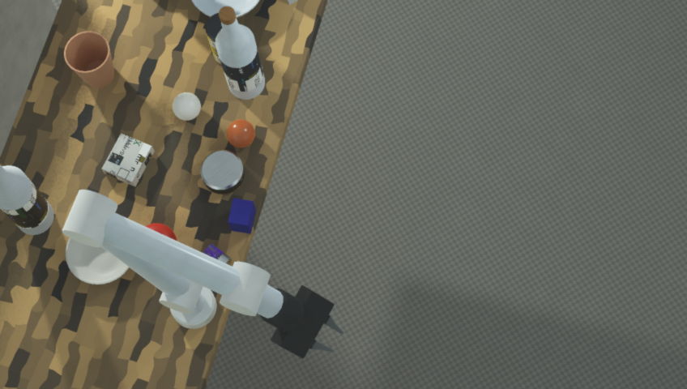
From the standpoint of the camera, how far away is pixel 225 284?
2020 millimetres

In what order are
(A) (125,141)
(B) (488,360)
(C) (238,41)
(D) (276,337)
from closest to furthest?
(D) (276,337), (C) (238,41), (A) (125,141), (B) (488,360)

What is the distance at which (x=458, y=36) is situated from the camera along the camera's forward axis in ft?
11.67

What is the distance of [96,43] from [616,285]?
1.57m

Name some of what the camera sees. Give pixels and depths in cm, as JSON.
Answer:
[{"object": "block", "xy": [241, 215], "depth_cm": 236.7}]

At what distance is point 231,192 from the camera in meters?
2.44

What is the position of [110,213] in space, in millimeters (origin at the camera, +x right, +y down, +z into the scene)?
(-371, 30, 1951)

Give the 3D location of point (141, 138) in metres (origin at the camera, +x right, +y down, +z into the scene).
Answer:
(-0.410, -0.113, 2.490)

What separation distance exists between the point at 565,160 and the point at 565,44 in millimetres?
360

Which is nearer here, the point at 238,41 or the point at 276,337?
the point at 276,337

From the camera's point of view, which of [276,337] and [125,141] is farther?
[125,141]

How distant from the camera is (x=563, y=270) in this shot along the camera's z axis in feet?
10.85

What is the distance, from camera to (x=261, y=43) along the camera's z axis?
8.366 feet

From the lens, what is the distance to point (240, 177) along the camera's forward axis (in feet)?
7.93

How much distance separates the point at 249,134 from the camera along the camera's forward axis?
95.77 inches

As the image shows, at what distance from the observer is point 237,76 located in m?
2.40

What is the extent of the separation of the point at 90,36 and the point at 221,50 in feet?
1.04

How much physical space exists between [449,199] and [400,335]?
1.329 feet
